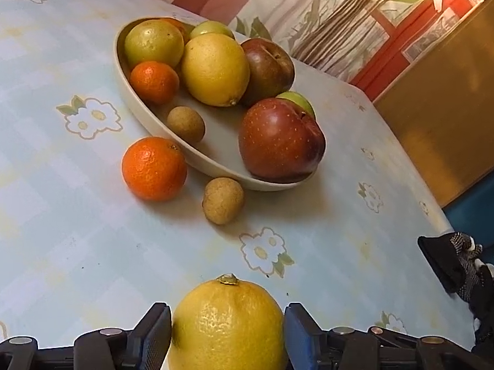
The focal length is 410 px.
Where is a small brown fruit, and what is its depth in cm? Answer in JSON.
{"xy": [222, 197], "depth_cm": 25.1}
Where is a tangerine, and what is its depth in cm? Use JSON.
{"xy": [152, 165], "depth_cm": 22.2}
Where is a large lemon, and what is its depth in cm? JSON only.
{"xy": [228, 349], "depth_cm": 14.8}
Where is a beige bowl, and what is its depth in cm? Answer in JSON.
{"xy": [220, 118], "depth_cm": 33.5}
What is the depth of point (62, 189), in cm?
21.1
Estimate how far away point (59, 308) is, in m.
0.174
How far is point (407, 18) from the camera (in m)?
0.662
